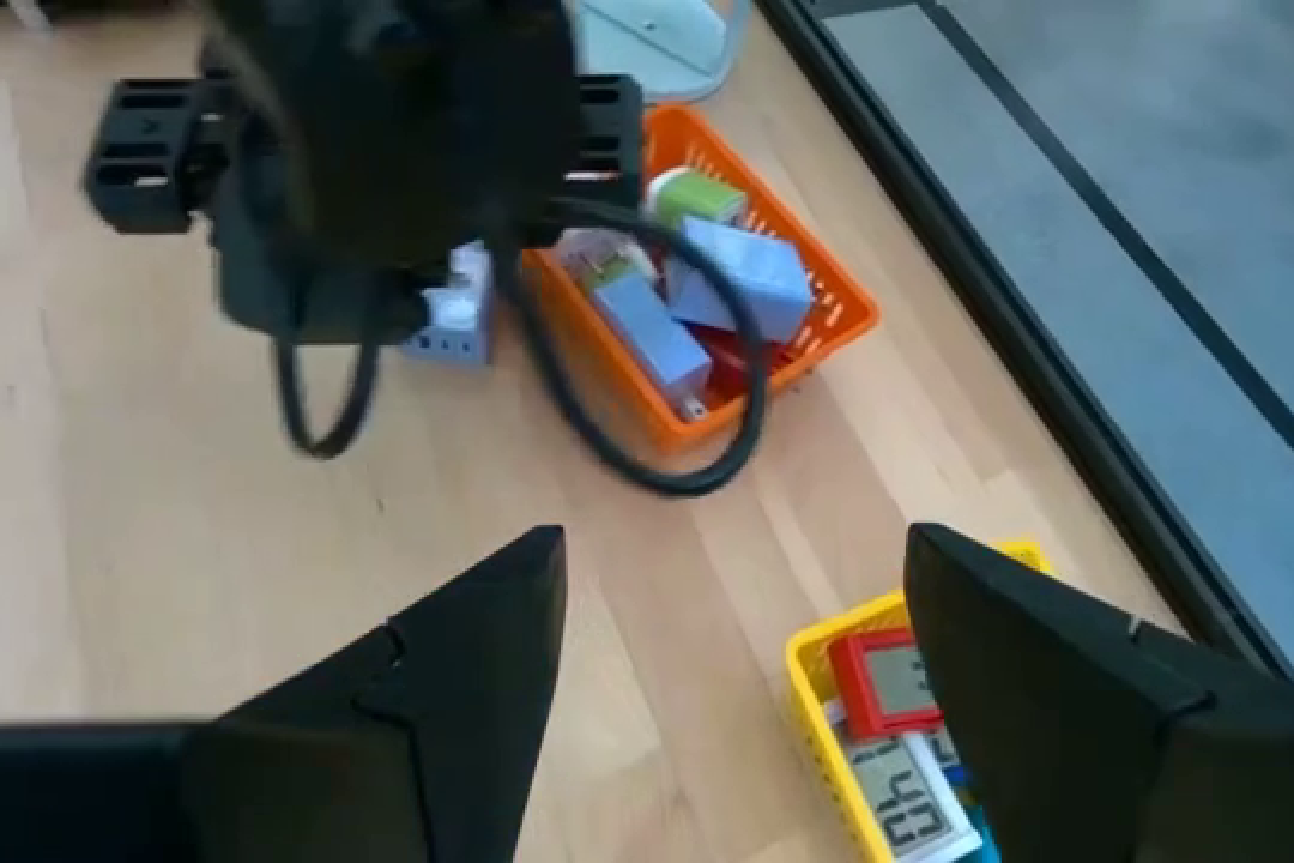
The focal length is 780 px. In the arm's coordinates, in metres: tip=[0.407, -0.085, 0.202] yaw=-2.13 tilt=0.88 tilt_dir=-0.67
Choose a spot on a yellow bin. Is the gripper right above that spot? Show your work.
Yellow bin: at (892, 705)
Going straight down, the gripper lands at: (626, 751)
Offset right in the image ≈ 0.088 m
Offset up in the image ≈ 0.010 m
Image right, in the arm's axes = (cos(yaw), sin(yaw)) = (cos(-2.13), sin(-2.13)) = (-0.531, -0.848)
Image up, in the arm's axes = (-sin(yaw), cos(yaw)) = (0.848, -0.531)
Move = offset right × image right + offset up × image up = 0.088 × (-0.531, -0.848) + 0.010 × (0.848, -0.531) = (-0.038, -0.080) m
Goal = tip + move = (0.407, -0.085) + (-0.038, -0.080) = (0.369, -0.165) m
Length of the move = √((-0.038)² + (-0.080)²) = 0.089 m
Lined up (within 0.02 m)? 0.089 ≥ 0.02, so no
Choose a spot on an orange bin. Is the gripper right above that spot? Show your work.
Orange bin: at (724, 303)
Going straight down, the gripper lands at: (626, 751)
Offset right in the image ≈ 0.032 m
Offset up in the image ≈ 0.167 m
Image right, in the arm's axes = (cos(yaw), sin(yaw)) = (cos(-2.13), sin(-2.13)) = (-0.531, -0.848)
Image up, in the arm's axes = (-sin(yaw), cos(yaw)) = (0.848, -0.531)
Move = offset right × image right + offset up × image up = 0.032 × (-0.531, -0.848) + 0.167 × (0.848, -0.531) = (0.125, -0.116) m
Goal = tip + move = (0.407, -0.085) + (0.125, -0.116) = (0.532, -0.201) m
Length of the move = √(0.125² + (-0.116)²) = 0.171 m
Lined up (within 0.02 m)? 0.171 ≥ 0.02, so no
